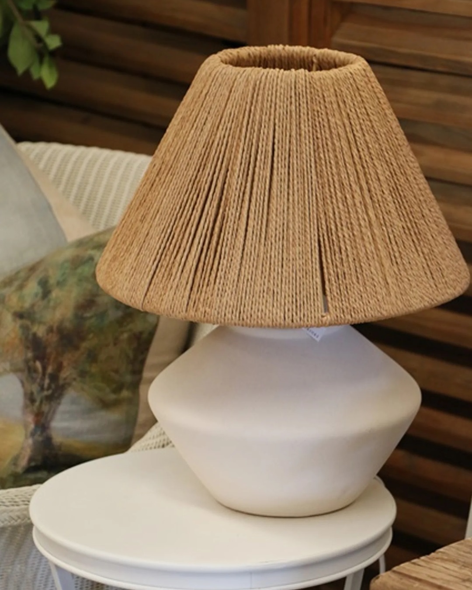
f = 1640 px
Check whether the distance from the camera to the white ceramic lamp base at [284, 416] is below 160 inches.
Yes.

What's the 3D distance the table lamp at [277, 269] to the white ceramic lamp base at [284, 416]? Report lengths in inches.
Looks like 7.1 inches.

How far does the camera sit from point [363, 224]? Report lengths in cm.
Roughly 186.2 centimetres from the viewpoint.

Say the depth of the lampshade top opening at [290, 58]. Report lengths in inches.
Maybe 79.3 inches.

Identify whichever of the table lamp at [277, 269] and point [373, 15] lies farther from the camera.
Point [373, 15] sits farther back.

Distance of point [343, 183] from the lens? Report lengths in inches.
73.4 inches, roughly.

